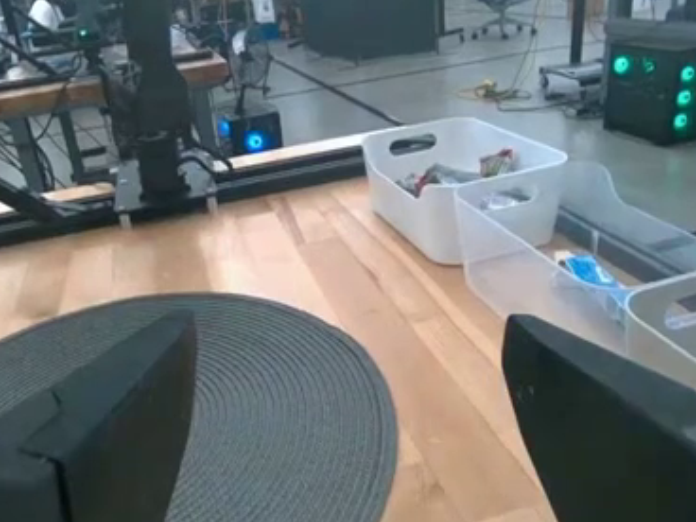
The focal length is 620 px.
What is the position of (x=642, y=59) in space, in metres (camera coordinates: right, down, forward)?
(1.540, -1.066, 3.311)

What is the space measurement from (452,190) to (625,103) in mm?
3380

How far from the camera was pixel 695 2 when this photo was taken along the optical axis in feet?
11.321

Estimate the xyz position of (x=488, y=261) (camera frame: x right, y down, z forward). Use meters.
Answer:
(0.106, 0.000, 0.477)

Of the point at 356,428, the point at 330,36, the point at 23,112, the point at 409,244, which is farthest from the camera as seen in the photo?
the point at 330,36

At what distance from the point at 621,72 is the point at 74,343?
3601mm

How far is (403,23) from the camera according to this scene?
5.125 meters

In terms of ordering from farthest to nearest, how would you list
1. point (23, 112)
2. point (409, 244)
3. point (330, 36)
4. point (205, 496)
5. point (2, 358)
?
point (330, 36), point (23, 112), point (409, 244), point (2, 358), point (205, 496)

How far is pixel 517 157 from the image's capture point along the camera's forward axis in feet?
2.066

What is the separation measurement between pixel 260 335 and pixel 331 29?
5034 mm

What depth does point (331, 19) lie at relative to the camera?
5065 millimetres

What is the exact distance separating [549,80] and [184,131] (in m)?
3.986

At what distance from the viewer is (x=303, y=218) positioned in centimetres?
69.8

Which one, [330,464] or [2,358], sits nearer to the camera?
[330,464]

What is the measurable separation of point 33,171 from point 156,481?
2020 millimetres

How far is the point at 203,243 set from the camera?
656mm

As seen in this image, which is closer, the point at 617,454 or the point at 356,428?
the point at 617,454

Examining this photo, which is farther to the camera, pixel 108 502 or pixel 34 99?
pixel 34 99

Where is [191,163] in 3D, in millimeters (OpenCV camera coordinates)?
(-208, -129, 787)

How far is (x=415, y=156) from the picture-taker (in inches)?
27.88

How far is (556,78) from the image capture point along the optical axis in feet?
13.802

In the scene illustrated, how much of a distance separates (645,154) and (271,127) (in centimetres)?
191.0

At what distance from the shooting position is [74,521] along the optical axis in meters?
0.060
